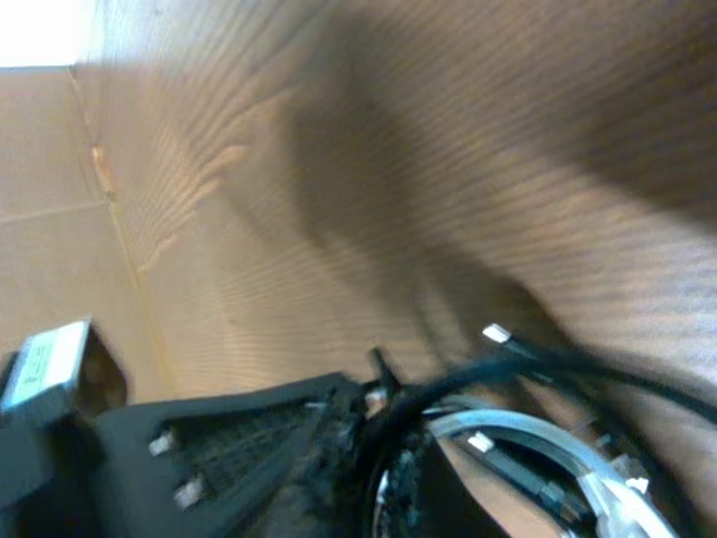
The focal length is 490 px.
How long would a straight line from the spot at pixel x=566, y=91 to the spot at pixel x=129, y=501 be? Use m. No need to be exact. 0.15 meters
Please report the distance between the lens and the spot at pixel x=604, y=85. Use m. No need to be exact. 0.12 meters
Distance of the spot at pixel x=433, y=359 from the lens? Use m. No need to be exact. 0.21 meters
